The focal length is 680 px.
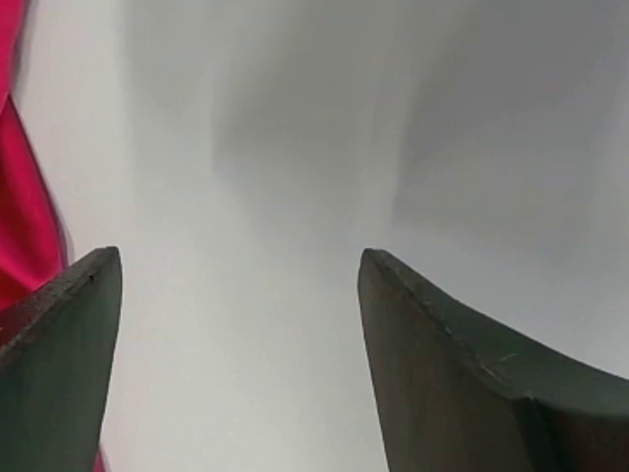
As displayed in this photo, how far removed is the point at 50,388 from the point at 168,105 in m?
0.10

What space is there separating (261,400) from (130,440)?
7.0cm

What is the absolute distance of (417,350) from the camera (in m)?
0.11

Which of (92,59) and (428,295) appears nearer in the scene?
(428,295)

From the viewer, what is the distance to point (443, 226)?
6.40 inches

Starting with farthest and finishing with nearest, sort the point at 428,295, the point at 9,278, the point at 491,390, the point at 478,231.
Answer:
the point at 9,278 > the point at 478,231 > the point at 428,295 > the point at 491,390

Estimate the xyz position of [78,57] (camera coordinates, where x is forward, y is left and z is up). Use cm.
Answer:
(18.1, 6.6, 5.0)

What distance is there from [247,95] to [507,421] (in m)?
0.11

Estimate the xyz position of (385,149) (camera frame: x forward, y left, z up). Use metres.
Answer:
(0.159, -0.016, 0.020)

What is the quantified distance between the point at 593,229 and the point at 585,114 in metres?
0.03

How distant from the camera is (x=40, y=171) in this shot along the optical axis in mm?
208

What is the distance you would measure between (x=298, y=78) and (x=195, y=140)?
0.119 feet

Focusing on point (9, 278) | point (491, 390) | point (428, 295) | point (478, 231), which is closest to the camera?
point (491, 390)

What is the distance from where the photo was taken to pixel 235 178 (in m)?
0.18

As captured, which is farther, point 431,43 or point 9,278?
point 9,278

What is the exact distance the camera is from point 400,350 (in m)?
0.12

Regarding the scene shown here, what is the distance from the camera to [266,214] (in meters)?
0.18

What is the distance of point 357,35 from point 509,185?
0.05 m

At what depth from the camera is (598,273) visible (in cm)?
15.3

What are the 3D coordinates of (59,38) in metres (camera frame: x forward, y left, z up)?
(0.180, 0.072, 0.056)

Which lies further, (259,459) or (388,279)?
(259,459)

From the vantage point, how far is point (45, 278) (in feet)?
0.71

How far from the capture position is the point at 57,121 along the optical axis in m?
0.19
